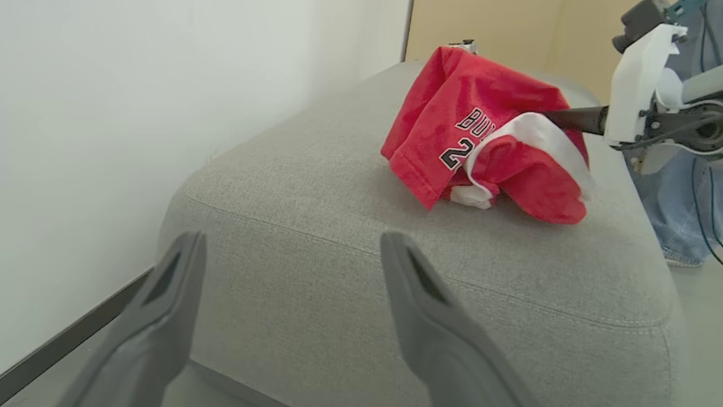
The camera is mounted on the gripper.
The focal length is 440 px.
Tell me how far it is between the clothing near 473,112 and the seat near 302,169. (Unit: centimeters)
22.3 centimeters
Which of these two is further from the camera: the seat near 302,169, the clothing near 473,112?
the seat
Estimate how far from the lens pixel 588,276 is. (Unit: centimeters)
40.8 centimeters
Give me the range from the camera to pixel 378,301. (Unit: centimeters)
42.8 centimeters
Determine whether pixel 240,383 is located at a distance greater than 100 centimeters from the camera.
nope
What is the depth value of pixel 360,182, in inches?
20.7 inches
